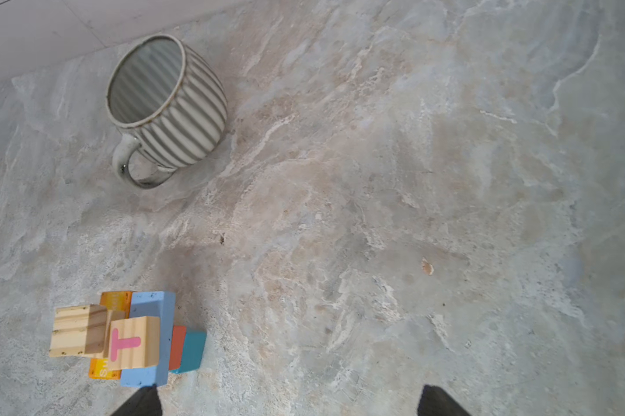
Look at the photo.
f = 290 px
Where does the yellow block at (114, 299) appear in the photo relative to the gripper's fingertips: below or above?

Above

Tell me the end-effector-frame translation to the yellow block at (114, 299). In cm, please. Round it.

13 centimeters to the left, 5 centimeters down and 12 centimeters forward

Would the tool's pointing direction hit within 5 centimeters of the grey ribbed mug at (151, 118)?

No

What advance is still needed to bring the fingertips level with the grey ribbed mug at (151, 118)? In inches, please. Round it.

Approx. 7 inches

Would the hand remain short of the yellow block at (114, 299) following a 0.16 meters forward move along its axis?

No

